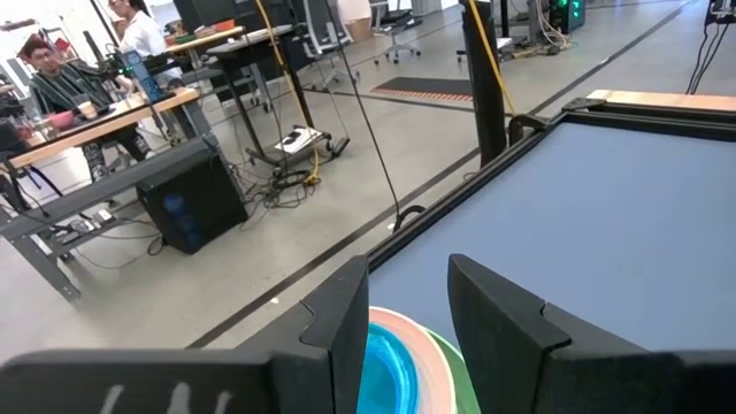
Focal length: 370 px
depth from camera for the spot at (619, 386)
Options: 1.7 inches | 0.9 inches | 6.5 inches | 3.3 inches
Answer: 1.7 inches
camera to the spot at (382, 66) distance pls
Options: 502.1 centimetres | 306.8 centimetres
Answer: 502.1 centimetres
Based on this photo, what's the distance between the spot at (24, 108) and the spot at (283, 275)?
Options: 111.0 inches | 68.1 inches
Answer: 68.1 inches
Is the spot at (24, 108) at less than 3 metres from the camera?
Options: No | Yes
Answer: Yes
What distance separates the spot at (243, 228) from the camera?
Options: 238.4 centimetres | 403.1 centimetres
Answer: 238.4 centimetres
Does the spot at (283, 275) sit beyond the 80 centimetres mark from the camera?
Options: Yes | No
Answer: Yes
